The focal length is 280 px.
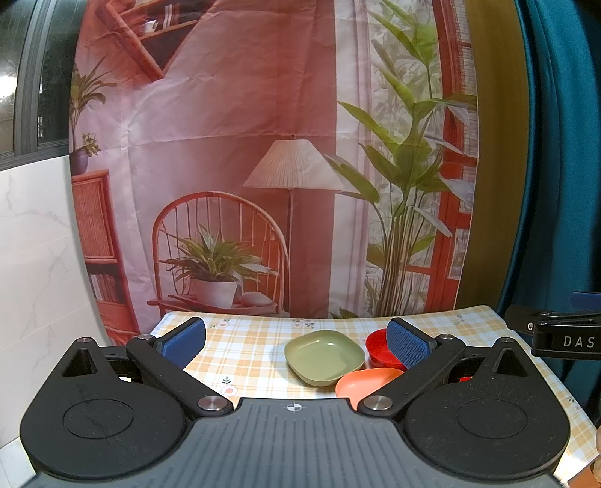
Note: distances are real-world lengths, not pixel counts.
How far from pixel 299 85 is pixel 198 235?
0.473 metres

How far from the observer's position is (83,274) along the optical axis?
90.1 cm

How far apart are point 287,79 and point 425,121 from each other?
1.164ft

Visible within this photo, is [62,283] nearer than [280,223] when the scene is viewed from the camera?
No

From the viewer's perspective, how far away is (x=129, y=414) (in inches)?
1.87

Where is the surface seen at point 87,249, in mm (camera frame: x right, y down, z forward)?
(-715, -15, 781)

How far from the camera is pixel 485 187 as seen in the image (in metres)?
0.647

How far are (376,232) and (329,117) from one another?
1.025 ft

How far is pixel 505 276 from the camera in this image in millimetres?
773

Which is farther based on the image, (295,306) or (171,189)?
(295,306)

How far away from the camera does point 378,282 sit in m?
0.749

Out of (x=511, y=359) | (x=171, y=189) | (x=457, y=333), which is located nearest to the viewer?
(x=511, y=359)

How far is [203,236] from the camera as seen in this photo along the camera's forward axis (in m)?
0.738

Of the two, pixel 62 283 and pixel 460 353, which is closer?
pixel 460 353

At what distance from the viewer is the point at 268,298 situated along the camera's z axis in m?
0.795

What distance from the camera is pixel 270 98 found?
604 mm

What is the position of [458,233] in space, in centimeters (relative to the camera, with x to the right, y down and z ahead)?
(45.1, -5.6, 67.8)

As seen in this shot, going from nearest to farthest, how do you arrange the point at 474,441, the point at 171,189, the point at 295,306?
1. the point at 474,441
2. the point at 171,189
3. the point at 295,306

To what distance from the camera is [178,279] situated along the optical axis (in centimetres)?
79.4

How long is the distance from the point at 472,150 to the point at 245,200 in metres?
0.616

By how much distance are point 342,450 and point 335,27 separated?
0.773 metres

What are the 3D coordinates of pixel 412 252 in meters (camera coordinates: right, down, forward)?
(0.317, -0.004, 0.708)

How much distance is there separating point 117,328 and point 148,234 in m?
0.441
